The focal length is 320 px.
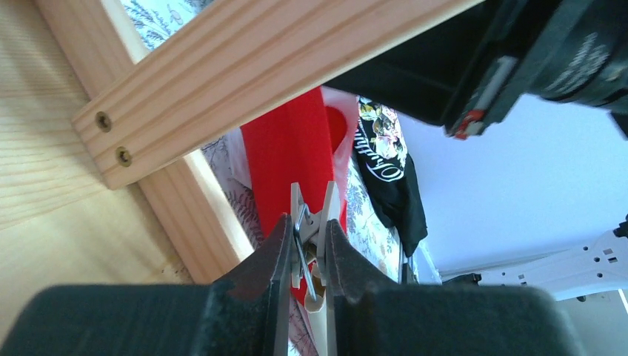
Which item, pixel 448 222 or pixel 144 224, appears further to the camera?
pixel 448 222

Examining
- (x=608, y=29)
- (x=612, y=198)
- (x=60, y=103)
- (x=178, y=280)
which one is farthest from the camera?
(x=612, y=198)

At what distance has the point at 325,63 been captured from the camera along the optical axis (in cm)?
11.7

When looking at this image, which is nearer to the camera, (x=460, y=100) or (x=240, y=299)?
(x=240, y=299)

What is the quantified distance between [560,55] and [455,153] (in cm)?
62.4

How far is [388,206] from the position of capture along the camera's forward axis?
61.8cm

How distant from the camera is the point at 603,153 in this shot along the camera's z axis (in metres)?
0.653

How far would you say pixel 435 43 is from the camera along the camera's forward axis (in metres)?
0.166

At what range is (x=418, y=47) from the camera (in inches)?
6.70

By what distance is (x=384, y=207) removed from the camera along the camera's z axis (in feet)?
2.032

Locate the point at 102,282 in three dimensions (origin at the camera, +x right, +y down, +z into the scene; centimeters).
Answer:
(-11.3, 5.4, 16.7)

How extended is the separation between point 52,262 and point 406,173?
62.6 centimetres

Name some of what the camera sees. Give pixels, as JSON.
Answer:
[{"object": "red underwear", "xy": [289, 152]}]

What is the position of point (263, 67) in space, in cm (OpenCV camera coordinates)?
(-2.1, -4.4, 12.5)

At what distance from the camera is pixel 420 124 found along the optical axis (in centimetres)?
72.7

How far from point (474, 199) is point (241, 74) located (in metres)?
0.791

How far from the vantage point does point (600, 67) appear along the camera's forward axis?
153mm

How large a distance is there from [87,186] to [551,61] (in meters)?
0.249
